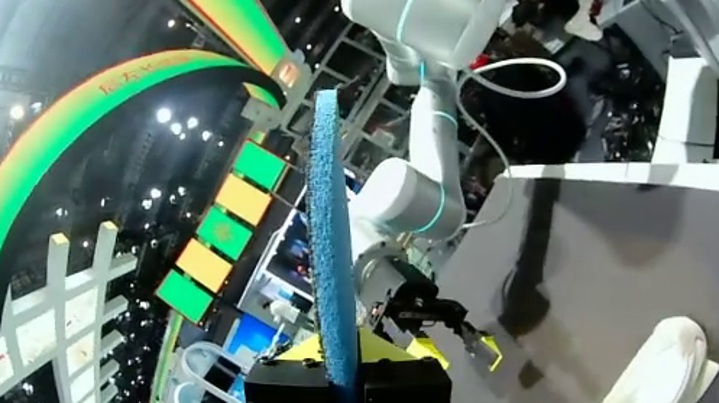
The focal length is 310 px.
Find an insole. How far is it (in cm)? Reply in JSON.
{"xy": [329, 279], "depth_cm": 8.0}
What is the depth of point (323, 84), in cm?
219.0
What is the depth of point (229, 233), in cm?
702.3
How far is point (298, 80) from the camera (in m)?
6.905
